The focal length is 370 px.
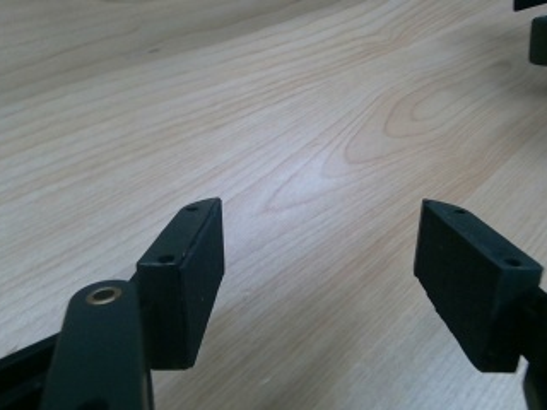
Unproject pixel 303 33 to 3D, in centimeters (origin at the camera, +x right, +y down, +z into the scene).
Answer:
(1.8, -10.2, 22.0)

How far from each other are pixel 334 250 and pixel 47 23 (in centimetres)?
18.4

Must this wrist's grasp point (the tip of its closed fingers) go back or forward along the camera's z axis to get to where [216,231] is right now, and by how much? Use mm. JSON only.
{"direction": "back", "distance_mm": 22}

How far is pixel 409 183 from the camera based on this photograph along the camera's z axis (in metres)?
0.163

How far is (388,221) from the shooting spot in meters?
0.150

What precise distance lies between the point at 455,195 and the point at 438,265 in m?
0.090

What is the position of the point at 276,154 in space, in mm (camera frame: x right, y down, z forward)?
(1, -22, 162)

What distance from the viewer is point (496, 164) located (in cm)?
17.8

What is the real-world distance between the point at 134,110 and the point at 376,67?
0.134m

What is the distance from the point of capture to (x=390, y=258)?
14.0 cm

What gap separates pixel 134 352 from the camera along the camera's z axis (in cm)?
5.4

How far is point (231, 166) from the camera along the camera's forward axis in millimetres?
155

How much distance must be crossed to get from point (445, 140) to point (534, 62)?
62mm

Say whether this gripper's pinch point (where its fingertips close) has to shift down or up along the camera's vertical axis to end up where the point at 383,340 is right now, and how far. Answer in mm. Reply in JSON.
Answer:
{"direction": "down", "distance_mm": 37}

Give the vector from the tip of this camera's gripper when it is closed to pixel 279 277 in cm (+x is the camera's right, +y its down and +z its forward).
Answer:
(-1.1, 1.8, 1.6)

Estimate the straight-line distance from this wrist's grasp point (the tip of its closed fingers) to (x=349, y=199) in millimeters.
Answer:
45

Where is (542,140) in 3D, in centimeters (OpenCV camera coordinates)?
(14.5, -3.5, 19.4)

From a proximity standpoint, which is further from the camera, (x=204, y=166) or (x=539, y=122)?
(x=539, y=122)

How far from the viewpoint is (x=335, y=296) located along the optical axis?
12.8cm

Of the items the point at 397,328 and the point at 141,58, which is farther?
the point at 141,58

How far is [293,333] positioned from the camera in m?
0.119

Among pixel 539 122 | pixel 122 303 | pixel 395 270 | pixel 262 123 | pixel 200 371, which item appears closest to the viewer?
pixel 122 303

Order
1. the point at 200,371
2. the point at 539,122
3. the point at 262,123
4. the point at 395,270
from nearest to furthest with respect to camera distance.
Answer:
1. the point at 200,371
2. the point at 395,270
3. the point at 262,123
4. the point at 539,122

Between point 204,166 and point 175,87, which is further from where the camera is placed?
point 175,87

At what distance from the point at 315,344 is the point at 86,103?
139 mm

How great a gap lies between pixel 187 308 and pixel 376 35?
221 millimetres

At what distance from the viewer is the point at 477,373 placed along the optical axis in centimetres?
11.9
